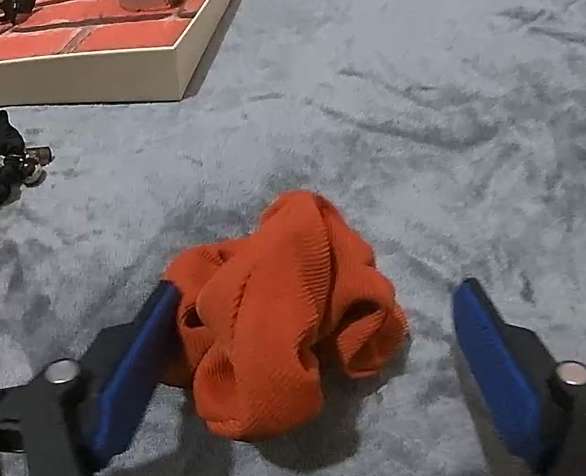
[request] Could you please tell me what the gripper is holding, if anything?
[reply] The gripper does not appear to be holding anything, as its fingers are open on either side of a bunched orange fabric item.
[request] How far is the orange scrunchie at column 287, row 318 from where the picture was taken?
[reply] approximately 3.5 inches
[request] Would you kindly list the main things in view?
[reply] Orange bunched fabric item, grey blanket, brick-patterned tray or box, small dark object, gripper fingers
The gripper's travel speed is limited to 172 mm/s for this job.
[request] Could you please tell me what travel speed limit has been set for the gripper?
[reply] The gripper's travel speed limit is 172 mm/s.
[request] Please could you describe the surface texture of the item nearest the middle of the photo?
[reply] It has a ribbed texture with fine raised lines running along its folds.
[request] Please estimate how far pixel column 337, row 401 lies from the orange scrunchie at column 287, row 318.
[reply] approximately 2.3 inches
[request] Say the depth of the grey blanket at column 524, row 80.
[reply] approximately 8.9 inches
